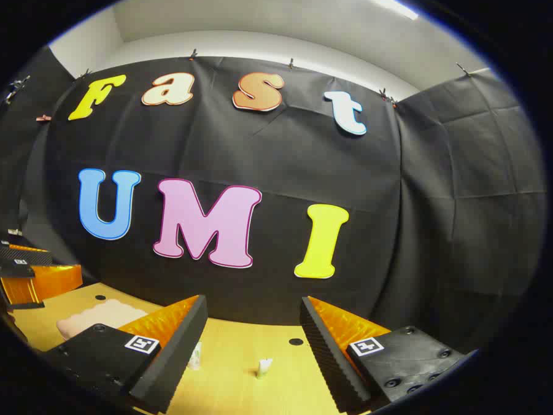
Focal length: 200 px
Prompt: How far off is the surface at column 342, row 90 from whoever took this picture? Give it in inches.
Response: 32.0 inches

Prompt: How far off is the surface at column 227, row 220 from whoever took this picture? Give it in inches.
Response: 24.9 inches

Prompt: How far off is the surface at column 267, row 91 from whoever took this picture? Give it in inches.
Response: 27.9 inches

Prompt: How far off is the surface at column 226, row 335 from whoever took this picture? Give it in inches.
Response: 22.9 inches

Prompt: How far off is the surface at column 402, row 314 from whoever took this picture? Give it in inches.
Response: 24.7 inches

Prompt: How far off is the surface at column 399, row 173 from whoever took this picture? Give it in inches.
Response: 32.1 inches

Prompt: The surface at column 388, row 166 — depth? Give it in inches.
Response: 31.4 inches

